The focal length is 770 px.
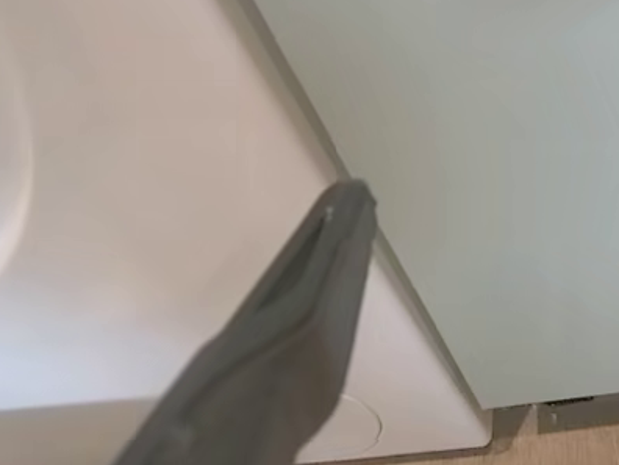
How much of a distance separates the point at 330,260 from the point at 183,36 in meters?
0.208

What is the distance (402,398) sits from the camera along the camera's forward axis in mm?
471

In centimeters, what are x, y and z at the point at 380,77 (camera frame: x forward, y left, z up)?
(28.0, -2.4, 5.5)

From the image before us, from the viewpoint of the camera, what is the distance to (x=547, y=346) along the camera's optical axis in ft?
1.321

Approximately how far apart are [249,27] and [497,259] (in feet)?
0.508

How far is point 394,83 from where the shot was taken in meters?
0.281

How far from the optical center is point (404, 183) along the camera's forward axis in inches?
12.70

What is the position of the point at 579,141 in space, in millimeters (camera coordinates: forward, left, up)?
(285, -102, 33)

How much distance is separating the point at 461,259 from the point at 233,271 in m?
0.108

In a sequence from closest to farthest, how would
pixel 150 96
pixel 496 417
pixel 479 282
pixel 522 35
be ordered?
pixel 522 35, pixel 150 96, pixel 479 282, pixel 496 417

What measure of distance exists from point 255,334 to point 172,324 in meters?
0.360

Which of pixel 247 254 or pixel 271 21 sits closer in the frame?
pixel 271 21

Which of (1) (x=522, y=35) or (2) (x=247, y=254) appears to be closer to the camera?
(1) (x=522, y=35)

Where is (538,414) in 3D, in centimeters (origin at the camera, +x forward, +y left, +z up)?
(53.7, -15.7, -12.8)

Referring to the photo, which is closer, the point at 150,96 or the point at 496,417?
the point at 150,96

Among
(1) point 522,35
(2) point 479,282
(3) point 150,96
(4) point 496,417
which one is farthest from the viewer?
(4) point 496,417

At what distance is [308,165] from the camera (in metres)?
0.324

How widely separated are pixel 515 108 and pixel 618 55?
0.045m

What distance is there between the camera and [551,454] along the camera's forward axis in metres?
0.517

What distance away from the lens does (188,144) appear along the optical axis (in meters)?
0.327

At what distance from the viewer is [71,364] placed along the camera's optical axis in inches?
19.27

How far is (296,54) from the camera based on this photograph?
10.96 inches

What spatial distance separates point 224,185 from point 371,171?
6.3 cm
